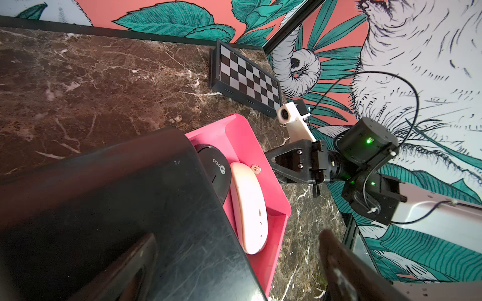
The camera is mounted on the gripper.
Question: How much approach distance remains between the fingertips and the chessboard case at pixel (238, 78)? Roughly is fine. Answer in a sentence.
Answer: The chessboard case is 16 in ahead.

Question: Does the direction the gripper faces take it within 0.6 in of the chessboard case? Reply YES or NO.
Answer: NO

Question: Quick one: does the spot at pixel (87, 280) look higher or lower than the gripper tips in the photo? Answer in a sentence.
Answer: The spot at pixel (87, 280) is lower in the photo.

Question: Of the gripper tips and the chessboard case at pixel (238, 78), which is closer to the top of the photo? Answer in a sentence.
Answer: The chessboard case at pixel (238, 78) is closer to the top edge than the gripper tips.

